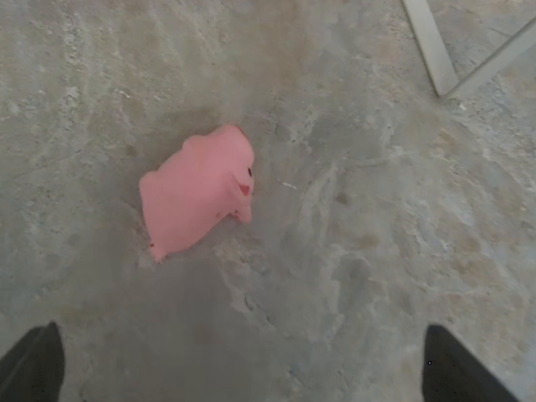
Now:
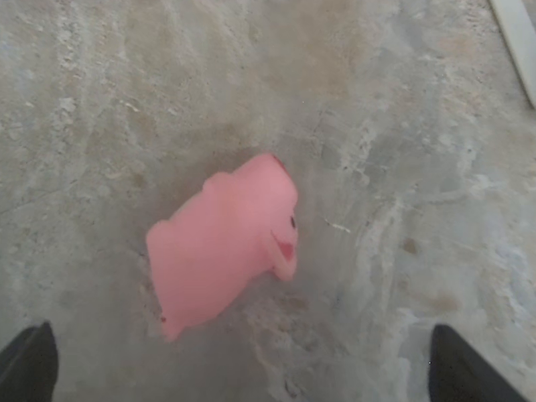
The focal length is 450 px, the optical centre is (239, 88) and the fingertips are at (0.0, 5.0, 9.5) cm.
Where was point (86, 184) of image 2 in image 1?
[88, 153]
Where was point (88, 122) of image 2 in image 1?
[89, 106]
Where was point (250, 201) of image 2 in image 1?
[218, 155]
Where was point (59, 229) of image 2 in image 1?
[67, 187]
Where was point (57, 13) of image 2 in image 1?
[63, 20]
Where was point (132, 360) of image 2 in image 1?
[126, 285]
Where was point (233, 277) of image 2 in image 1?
[205, 211]
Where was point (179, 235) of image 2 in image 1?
[164, 180]
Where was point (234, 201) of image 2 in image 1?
[207, 155]
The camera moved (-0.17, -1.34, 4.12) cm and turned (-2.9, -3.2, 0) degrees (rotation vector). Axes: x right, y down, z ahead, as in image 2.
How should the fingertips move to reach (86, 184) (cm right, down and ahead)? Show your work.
In image 1: (88, 153)
Lens distortion: small
With the camera's turn undone = (88, 153) rotated by (2.9, 3.2, 0) degrees = (116, 129)
Shift in y = 129 - 184 = -55 px
Pixels from centre = 129 - 88 = 41 px
Depth = (focal length · move down - pixels from centre · move ahead) / shift = (450 · (-1.34) - 41 · 4.12) / (-55) = (-603 - 168.92) / (-55) = -771.92 / (-55) = 14.0 cm
Right of the camera ≈ -4.7 cm
Down from the camera ≈ 2.8 cm
Offset = (right, down, depth) - fingertips = (-4.7, 2.8, 14.0) - (0.0, 5.0, 9.5) = (-4.7, -2.2, 4.5) cm
Between the fingers? no
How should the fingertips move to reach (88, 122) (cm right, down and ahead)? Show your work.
In image 1: (89, 106)
Lens distortion: small
With the camera's turn undone = (89, 106) rotated by (2.9, 3.2, 0) degrees = (117, 83)
Shift in y = 83 - 122 = -39 px
Pixels from centre = 83 - 88 = -5 px
Depth = (focal length · move down - pixels from centre · move ahead) / shift = (450 · (-1.34) - (-5) · 4.12) / (-39) = (-603 - (-20.6)) / (-39) = -582.4 / (-39) = 14.9 cm
Right of the camera = (x - centre x) · depth / focal length = (88 - 239) · 14.9 / 450 = -5.0 cm
Down from the camera = (y - centre y) · depth / focal length = (122 - 88) · 14.9 / 450 = 1.1 cm
Offset = (right, down, depth) - fingertips = (-5.0, 1.1, 14.9) - (0.0, 5.0, 9.5) = (-5.0, -3.9, 5.4) cm
Between the fingers? no
